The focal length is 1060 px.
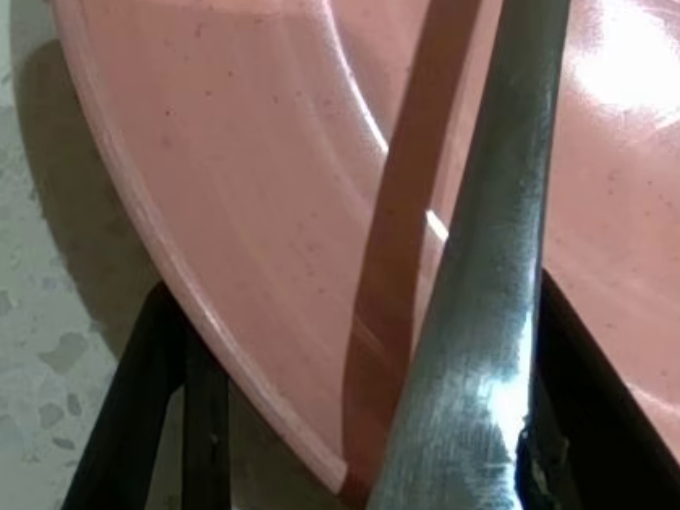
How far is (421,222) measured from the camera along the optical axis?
134mm

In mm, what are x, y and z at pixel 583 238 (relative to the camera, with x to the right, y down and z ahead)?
(32, -2, 146)

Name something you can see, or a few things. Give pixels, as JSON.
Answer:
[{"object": "metal utensil", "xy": [512, 161]}]

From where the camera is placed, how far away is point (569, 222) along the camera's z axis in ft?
0.48

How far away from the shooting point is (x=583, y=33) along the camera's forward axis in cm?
15.2

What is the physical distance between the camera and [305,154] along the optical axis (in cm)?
13.1

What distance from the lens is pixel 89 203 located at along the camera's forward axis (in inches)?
5.52

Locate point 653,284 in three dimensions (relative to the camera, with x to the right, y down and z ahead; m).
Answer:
(0.041, 0.004, 0.144)

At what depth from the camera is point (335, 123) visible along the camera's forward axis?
0.14 m

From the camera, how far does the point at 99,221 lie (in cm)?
13.9

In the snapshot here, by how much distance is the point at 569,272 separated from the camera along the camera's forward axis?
0.471ft
